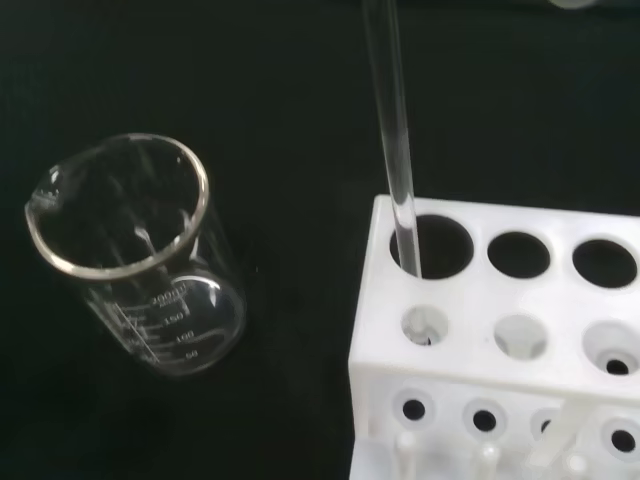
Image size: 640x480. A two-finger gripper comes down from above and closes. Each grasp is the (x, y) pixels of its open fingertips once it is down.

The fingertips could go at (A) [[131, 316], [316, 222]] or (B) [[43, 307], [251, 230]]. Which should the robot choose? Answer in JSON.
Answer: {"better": "B", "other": "finger_hits_object"}

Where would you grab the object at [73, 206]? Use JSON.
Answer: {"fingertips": [[38, 295], [237, 193]]}

